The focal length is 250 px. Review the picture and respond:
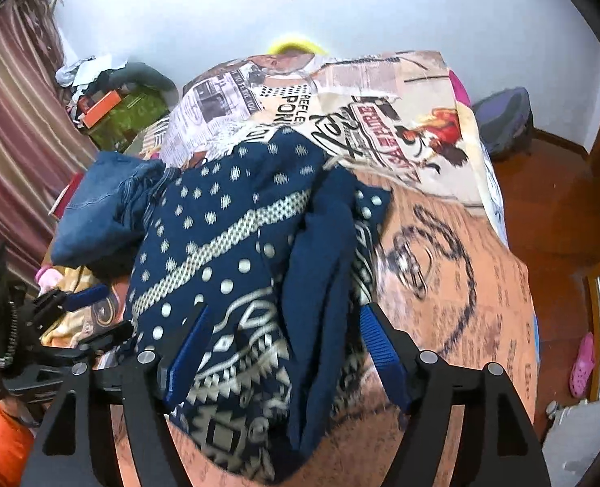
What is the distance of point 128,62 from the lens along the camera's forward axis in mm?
1087

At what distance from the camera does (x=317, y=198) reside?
7.65 inches

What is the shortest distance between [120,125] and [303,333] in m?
1.665

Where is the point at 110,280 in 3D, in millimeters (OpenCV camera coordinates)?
(-378, 75, 393)

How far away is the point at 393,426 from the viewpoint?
0.136 meters

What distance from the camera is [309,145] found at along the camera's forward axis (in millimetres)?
211

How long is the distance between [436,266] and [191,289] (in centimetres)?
19.5

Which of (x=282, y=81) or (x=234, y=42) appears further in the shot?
(x=234, y=42)

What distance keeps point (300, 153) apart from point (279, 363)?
163mm

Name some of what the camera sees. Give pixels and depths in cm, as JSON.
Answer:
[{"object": "bed", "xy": [474, 268], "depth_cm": 19.3}, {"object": "navy patterned cloth", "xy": [232, 235], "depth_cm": 17.0}]

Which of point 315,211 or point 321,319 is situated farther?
point 315,211

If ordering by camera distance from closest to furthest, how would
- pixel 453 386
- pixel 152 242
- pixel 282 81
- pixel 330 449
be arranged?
pixel 453 386, pixel 330 449, pixel 152 242, pixel 282 81

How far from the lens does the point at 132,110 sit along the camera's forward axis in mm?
1167

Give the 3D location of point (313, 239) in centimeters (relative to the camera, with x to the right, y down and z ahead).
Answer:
(1.0, -0.3, 17.4)

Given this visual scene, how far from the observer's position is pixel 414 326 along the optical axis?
175 mm

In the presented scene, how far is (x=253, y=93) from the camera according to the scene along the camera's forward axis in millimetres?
536

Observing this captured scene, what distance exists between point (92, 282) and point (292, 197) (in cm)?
51.6

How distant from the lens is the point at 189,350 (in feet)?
0.256
